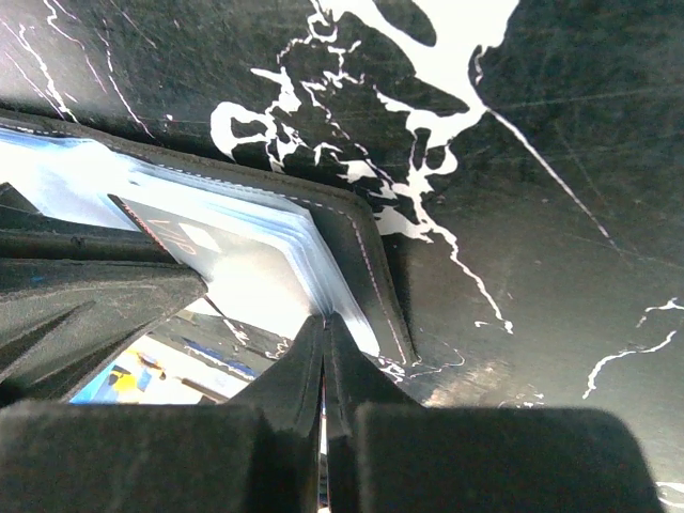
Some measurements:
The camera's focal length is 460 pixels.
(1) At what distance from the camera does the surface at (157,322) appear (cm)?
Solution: 15.7 cm
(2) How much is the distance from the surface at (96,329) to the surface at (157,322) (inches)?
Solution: 0.8 in
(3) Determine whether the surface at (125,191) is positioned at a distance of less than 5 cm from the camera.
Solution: No
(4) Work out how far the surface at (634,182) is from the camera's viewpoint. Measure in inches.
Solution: 2.7 in
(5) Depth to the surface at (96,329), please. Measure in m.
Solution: 0.142 m
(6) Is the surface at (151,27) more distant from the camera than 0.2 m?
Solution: No
